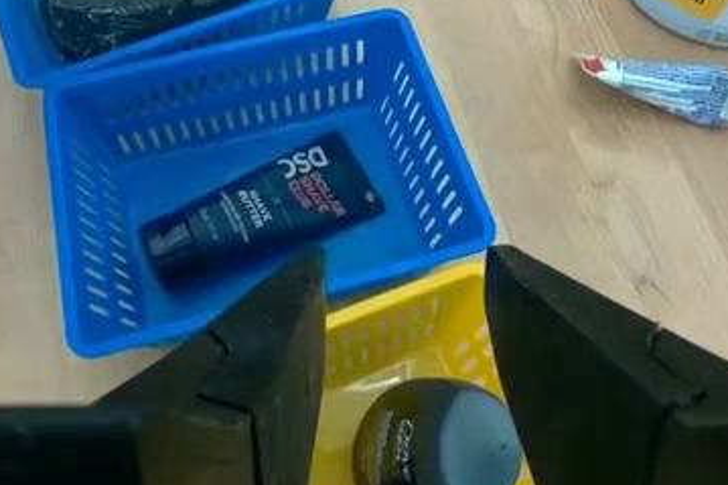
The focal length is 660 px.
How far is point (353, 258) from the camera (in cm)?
28.7
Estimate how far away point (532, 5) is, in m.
0.359
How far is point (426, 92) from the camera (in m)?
0.264
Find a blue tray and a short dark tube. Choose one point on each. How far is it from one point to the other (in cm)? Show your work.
Blue tray: pixel (276, 147), depth ≈ 31.1 cm
Short dark tube: pixel (266, 216), depth ≈ 27.5 cm
Offset across the image ≈ 3.0 cm
Depth offset = 31.1 - 27.5 = 3.6 cm
Straight-line distance = sqrt(offset across the image^2 + depth offset^2) = sqrt(3.0^2 + 3.6^2) = 4.7 cm
